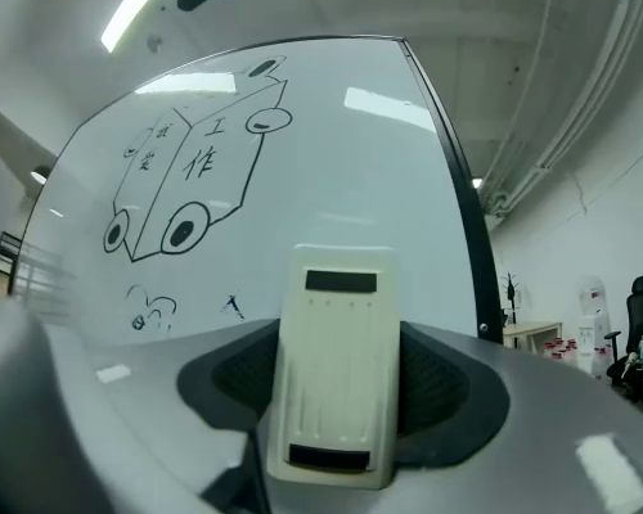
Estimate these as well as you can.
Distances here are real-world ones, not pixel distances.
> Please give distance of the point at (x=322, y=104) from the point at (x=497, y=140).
118.5 in
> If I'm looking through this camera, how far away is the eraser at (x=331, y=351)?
3.1 in
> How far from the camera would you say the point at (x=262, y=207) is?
5.6 in
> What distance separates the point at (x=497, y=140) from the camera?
65.1 in
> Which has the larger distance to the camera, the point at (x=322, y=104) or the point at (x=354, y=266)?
the point at (x=322, y=104)
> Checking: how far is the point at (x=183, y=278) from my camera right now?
5.3 in
